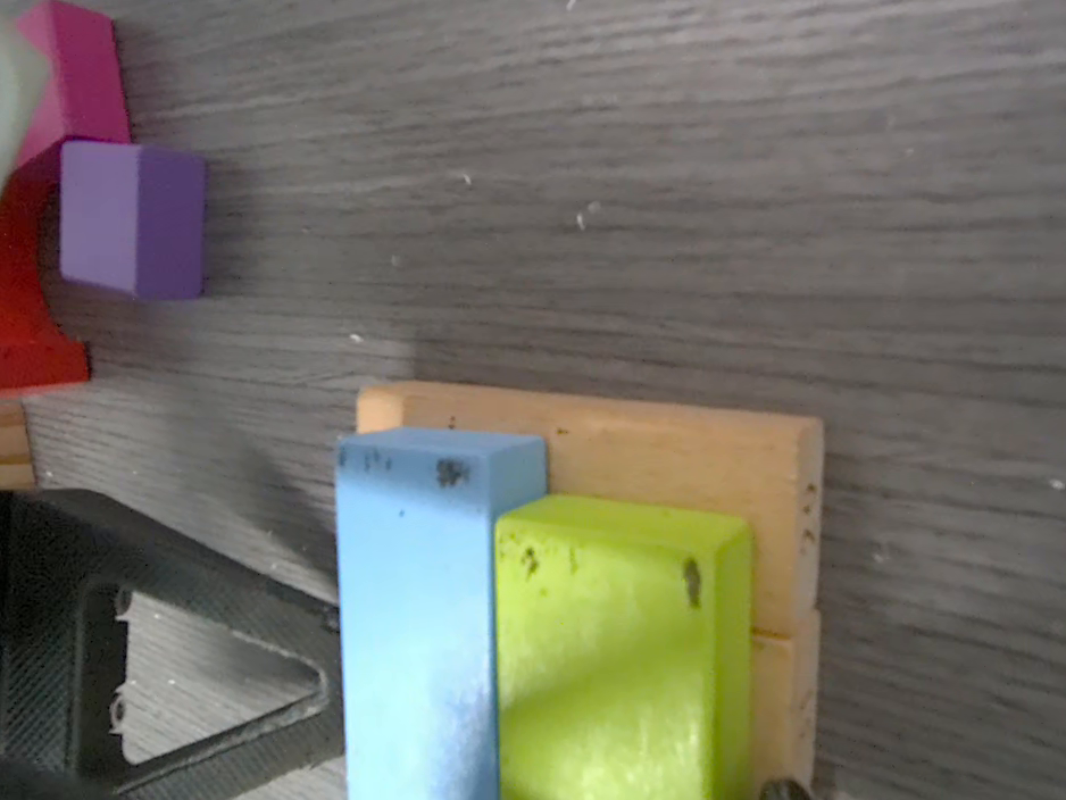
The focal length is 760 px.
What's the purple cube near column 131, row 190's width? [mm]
roughly 32 mm
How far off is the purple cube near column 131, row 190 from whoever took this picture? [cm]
The depth is 15.5 cm.
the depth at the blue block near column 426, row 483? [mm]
104 mm or so.
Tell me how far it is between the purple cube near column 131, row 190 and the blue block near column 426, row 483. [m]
It's about 0.100 m.
